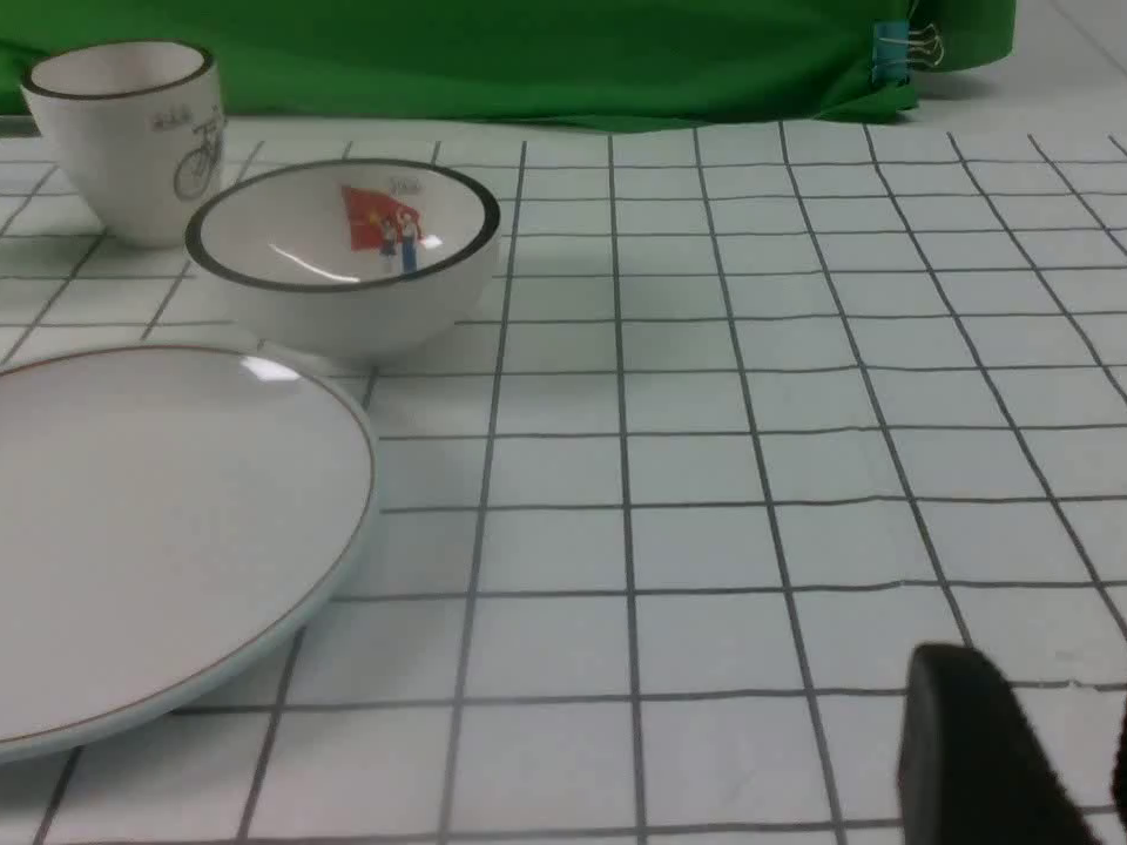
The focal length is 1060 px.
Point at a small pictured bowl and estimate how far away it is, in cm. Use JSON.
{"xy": [346, 258], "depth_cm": 45.0}
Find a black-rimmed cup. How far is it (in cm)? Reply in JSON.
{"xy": [129, 141], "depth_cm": 46.3}
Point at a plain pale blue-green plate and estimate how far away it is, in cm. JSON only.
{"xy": [113, 529], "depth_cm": 34.0}
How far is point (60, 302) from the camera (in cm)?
46.1
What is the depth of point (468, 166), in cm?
59.6
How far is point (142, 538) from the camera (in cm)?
33.7
